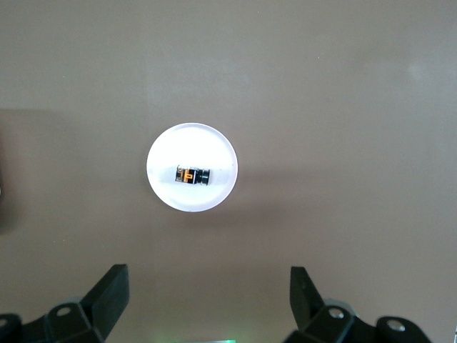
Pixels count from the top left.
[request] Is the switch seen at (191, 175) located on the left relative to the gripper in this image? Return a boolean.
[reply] True
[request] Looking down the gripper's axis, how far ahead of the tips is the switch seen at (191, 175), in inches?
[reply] 15.4 in.
